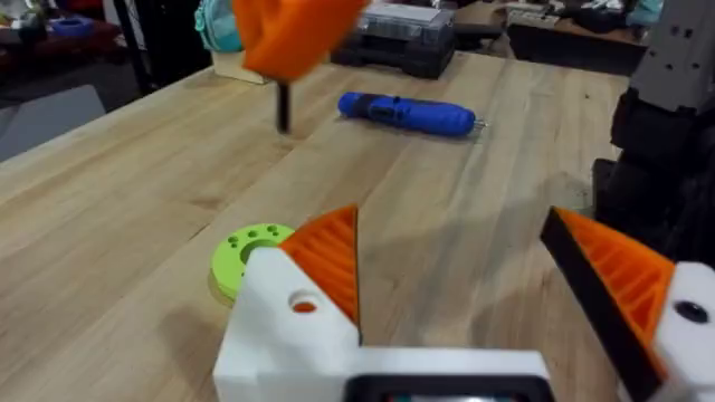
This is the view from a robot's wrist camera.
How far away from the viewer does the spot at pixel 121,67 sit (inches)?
117.6
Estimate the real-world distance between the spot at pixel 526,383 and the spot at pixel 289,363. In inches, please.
2.4
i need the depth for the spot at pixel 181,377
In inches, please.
11.8
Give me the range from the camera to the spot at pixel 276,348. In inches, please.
4.5
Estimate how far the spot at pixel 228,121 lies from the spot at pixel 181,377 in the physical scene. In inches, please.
16.7
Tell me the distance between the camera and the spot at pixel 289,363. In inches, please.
4.2
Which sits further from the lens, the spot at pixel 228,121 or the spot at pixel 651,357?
spot at pixel 228,121
